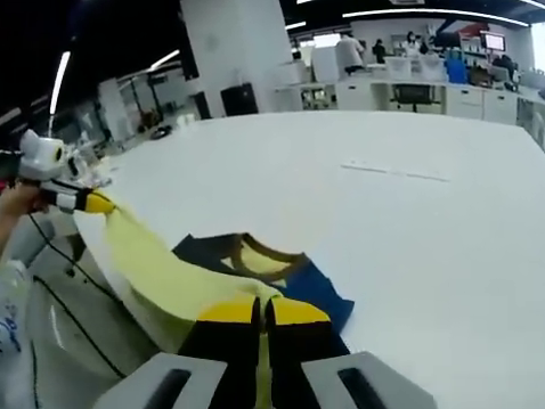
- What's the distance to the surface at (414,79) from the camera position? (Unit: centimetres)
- 179.1 centimetres
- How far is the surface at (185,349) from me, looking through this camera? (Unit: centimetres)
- 6.7 centimetres
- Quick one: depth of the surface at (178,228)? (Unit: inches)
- 20.7 inches
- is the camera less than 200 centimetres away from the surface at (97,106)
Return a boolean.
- false
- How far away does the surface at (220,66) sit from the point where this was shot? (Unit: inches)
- 111.1 inches
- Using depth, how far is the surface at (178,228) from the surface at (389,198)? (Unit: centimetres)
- 46.5 centimetres
